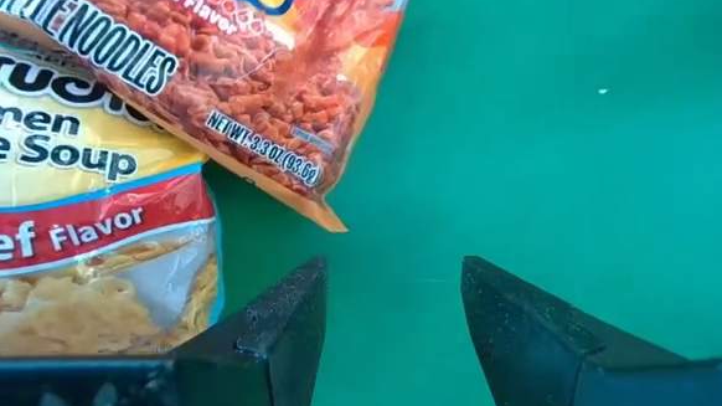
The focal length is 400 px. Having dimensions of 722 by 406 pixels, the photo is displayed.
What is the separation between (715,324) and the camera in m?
0.246

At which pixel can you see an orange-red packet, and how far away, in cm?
(251, 80), 12.5 cm

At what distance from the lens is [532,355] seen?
2.80 inches

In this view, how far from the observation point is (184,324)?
4.79 inches

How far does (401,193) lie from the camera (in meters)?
0.182

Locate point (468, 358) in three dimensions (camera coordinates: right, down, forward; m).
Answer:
(0.051, 0.074, 0.192)

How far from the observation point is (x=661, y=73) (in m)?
0.236

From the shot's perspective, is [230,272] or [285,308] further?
[230,272]

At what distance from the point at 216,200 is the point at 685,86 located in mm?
277

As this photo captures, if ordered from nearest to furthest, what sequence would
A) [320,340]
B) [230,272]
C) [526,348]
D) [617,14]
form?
[526,348] < [320,340] < [230,272] < [617,14]

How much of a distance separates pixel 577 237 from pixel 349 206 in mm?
128

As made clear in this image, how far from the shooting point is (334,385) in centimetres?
17.1

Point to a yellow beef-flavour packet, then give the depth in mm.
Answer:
(72, 241), 108 mm

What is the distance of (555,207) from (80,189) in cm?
20.5

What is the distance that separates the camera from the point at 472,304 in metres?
0.097

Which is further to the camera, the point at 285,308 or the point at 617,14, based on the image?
the point at 617,14

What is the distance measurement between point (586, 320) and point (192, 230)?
0.106m

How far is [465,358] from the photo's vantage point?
0.191 m

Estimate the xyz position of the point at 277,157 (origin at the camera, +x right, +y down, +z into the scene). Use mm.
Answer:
(-26, -14, 126)
